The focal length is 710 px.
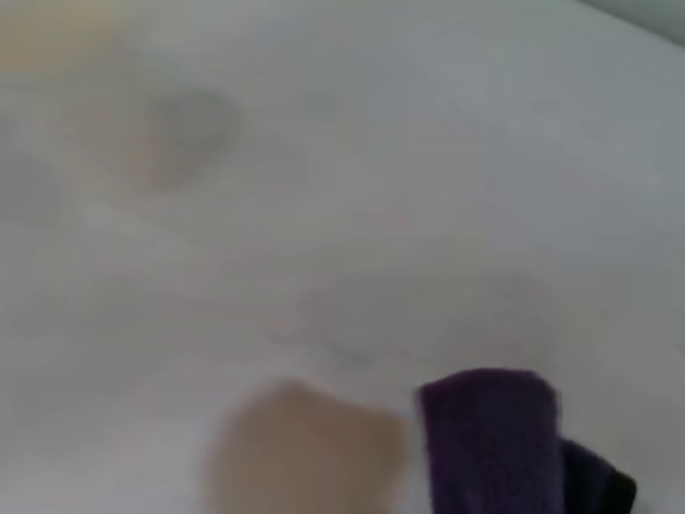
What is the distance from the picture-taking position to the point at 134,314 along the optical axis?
30.0 centimetres

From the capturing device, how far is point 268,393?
0.269m

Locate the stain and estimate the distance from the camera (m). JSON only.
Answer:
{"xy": [306, 454], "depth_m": 0.253}

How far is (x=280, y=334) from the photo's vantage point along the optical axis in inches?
11.14

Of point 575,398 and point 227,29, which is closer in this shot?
point 575,398

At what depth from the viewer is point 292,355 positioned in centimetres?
27.7

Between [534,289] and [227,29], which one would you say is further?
[227,29]

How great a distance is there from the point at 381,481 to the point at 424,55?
0.231 metres

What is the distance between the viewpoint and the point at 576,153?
333 millimetres

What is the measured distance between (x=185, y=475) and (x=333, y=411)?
57 millimetres

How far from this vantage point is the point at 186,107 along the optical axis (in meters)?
0.368

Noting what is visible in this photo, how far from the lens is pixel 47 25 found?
402 mm

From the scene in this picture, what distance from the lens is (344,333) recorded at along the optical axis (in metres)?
0.281

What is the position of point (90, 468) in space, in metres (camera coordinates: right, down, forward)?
(-0.090, 0.076, 0.257)

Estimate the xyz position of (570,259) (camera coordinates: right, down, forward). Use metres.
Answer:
(0.096, 0.001, 0.300)

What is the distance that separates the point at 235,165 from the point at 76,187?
2.96 inches

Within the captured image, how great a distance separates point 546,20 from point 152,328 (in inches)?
10.34
